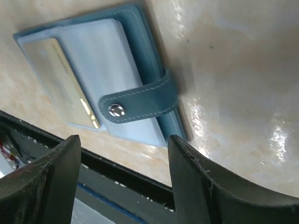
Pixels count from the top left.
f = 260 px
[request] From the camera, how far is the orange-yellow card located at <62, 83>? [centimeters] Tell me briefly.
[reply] Estimated at 22.1 cm.
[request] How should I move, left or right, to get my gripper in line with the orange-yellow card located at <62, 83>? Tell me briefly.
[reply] I'm going with left.
